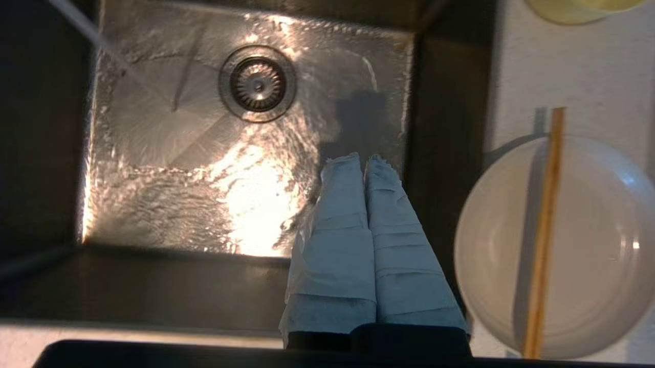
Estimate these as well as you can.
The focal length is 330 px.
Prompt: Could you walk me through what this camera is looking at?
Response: The camera looks down into a metal sink with a round drain, where water is running and light glints off the wet bottom. Two pale, wrapped gripper fingers reach in from the lower edge. On the light counter to the right are a white plate with wooden chopsticks across it and part of a yellow container.

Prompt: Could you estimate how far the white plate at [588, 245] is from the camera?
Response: about 302 mm

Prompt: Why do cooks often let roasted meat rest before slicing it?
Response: Resting helps the meat hold on to more of its juices when it is cut.

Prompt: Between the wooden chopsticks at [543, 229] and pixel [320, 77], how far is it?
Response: about 369 mm

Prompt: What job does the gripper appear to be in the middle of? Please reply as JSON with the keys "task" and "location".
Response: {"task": "probably washing dishes", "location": "kitchen sink"}

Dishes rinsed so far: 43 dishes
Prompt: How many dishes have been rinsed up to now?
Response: 43 dishes

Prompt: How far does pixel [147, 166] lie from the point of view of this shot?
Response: about 493 mm

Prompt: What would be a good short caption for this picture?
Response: Gripper over a running sink

